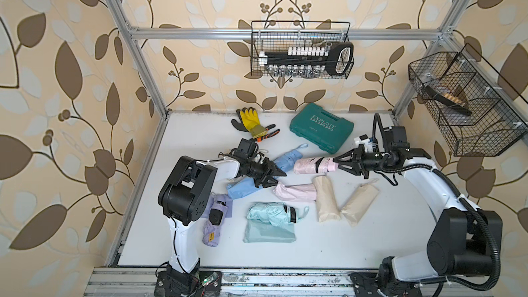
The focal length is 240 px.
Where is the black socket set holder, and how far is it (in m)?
(335, 58), 0.853 m
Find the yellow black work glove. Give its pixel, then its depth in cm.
(248, 121), 115.9 cm
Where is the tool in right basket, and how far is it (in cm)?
(447, 99), 75.5 cm
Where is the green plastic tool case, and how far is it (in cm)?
(311, 123), 112.5 cm
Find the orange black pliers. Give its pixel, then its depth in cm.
(267, 128), 114.7 cm
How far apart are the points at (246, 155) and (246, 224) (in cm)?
25.5
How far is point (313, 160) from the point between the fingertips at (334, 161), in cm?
7.3
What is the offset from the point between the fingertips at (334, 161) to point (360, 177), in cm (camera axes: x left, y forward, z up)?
-6.8, -4.9, -4.4
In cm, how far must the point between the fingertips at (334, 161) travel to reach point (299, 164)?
12.5
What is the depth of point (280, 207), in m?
0.867
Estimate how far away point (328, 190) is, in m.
0.922
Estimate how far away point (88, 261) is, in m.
0.750
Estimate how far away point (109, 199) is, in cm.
85.6
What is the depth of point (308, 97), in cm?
120.0
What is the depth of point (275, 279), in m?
0.764
